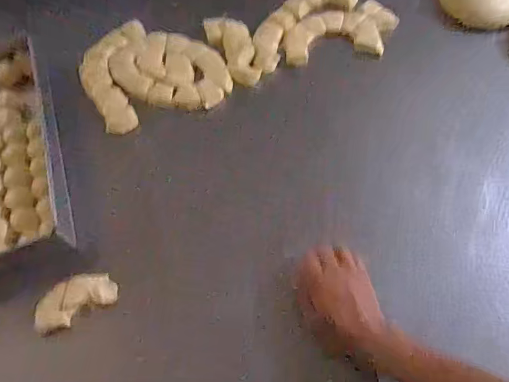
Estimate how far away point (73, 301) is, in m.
0.507
